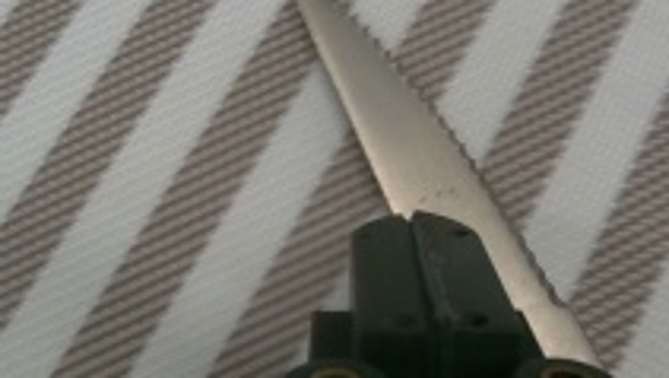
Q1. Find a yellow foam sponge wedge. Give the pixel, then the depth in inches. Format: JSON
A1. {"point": null, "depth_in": null}

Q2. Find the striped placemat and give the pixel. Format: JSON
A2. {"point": [68, 217]}

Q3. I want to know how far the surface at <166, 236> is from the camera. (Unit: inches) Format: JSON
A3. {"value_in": 4.5}

